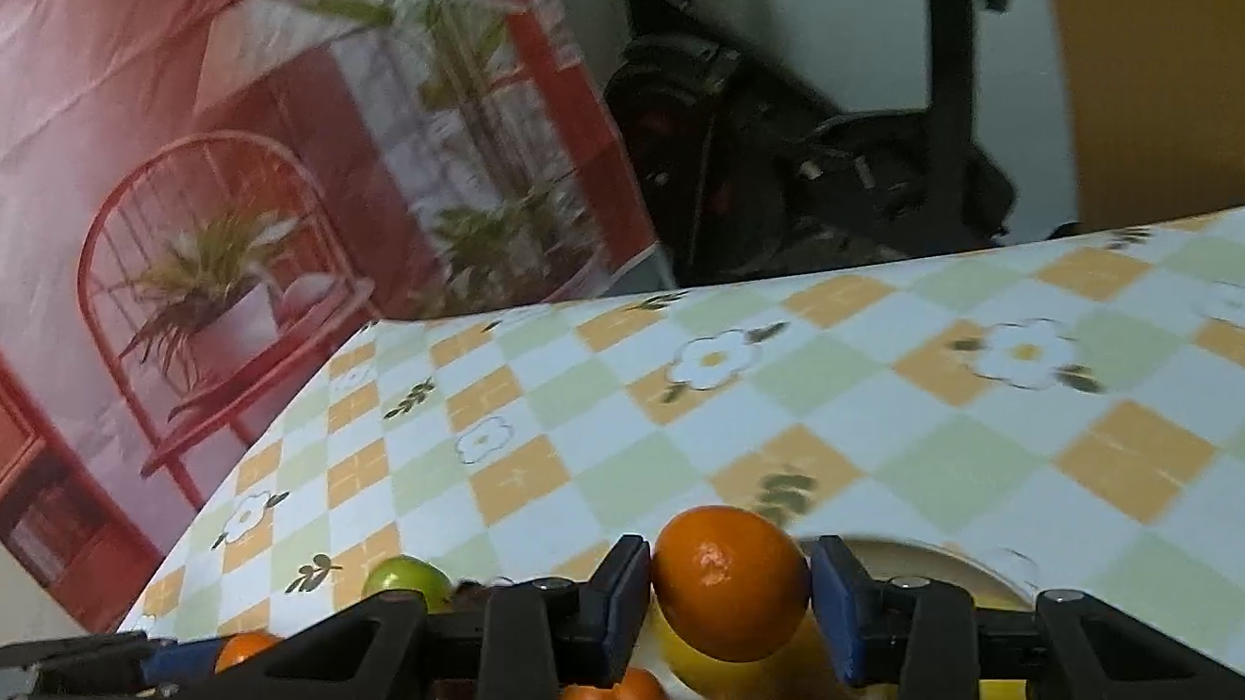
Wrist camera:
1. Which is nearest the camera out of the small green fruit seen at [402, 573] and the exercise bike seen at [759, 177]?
small green fruit
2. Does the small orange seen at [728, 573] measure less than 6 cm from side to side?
yes
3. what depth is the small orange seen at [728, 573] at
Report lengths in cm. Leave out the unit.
12.9
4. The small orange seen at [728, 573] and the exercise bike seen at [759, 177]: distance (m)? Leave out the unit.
1.125
